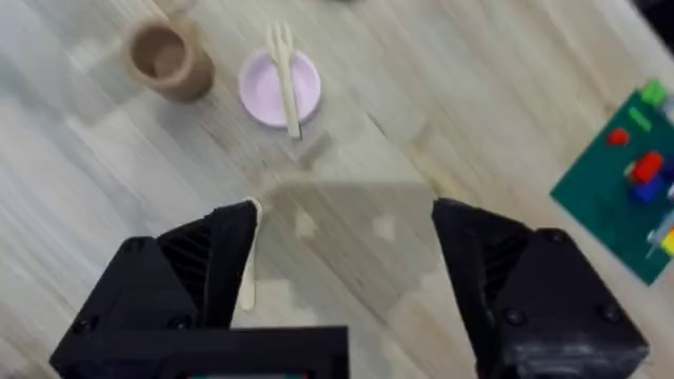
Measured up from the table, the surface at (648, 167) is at 0.9 inches.
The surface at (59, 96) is 0.0 inches above the table.
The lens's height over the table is 15.4 inches.
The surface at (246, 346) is 12.1 inches above the table.
